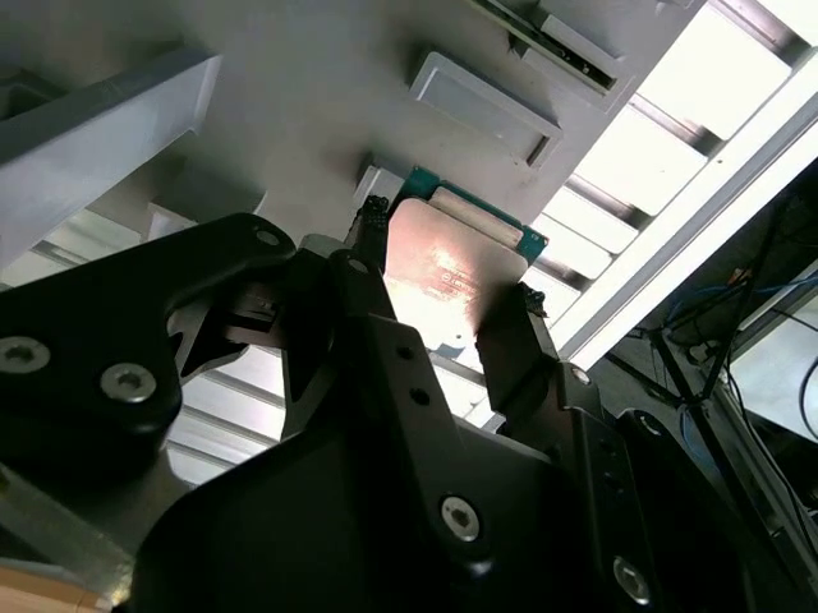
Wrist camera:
**Question:** How long would the grey holder block at pixel column 444, row 83 be if I held it up to a ruler?
**Answer:** 5.7 cm

**Question:** So how far away from us is the grey holder block at pixel column 444, row 83 in this picture?
**Answer:** 17.9 cm

**Question:** How wide is the grey holder block at pixel column 444, row 83 from the gripper's point of view?
**Answer:** 1.5 cm

